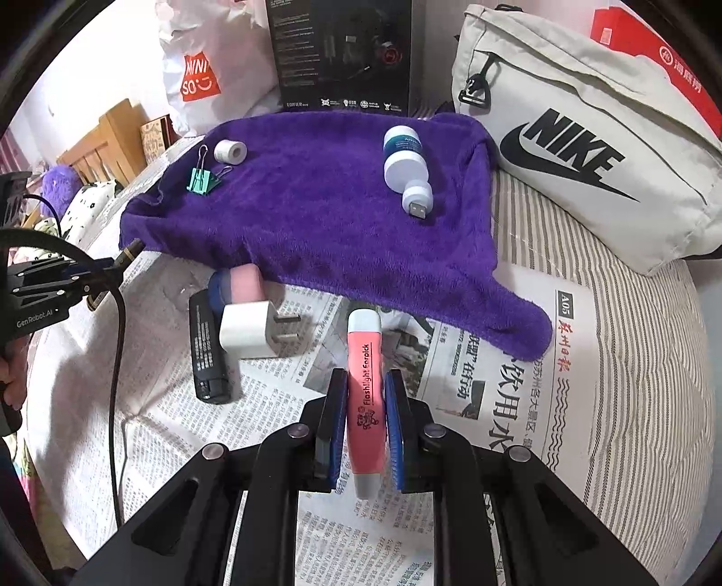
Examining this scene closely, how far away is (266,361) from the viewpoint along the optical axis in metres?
0.153

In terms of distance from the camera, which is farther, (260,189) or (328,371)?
(260,189)

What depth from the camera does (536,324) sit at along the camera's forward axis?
13.0 cm

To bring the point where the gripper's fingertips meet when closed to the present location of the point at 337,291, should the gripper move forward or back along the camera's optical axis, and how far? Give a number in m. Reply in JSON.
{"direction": "forward", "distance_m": 0.040}

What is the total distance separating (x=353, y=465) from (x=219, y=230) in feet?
0.524

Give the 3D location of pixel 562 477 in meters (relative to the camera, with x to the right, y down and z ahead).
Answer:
(0.110, 0.096, 0.105)

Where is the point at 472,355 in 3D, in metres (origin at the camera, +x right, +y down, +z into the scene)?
(0.060, 0.028, 0.149)

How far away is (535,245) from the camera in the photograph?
19.5cm

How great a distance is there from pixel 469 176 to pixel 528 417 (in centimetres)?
18.9

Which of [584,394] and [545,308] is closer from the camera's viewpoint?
[584,394]

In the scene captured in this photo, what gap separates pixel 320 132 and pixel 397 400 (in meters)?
0.302

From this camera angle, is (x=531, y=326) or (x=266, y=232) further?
(x=266, y=232)

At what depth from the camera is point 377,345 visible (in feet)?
0.411

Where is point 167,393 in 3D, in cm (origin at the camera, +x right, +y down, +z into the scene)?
(-12.9, 5.6, 13.9)

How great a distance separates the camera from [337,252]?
14.5cm

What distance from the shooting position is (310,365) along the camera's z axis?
152 millimetres

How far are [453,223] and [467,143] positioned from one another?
4.02 inches

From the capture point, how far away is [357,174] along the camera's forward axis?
0.237 meters

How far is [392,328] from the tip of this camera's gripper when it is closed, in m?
0.043

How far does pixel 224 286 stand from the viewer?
16.1 centimetres

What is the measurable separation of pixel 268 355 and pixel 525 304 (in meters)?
0.143

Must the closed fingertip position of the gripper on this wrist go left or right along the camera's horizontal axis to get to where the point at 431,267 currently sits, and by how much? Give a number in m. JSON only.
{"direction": "right", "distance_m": 0.031}

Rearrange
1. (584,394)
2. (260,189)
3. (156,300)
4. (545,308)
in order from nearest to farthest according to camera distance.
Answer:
(584,394) → (545,308) → (156,300) → (260,189)

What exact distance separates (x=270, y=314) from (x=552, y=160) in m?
0.266

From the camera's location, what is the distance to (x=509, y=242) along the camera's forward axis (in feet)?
0.642

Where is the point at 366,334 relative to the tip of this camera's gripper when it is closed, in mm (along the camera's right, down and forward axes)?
(-1, -24, -1)

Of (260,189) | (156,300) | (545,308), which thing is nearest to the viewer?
(545,308)
